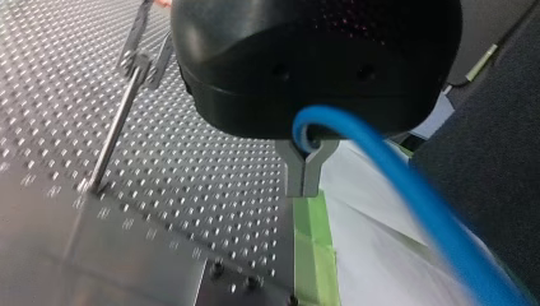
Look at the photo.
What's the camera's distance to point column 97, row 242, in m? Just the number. 0.281
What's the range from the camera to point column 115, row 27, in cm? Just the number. 61.9
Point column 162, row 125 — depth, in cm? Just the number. 45.5
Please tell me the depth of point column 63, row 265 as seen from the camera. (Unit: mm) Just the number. 254
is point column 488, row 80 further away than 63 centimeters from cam yes
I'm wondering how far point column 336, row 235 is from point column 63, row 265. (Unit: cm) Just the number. 29.5
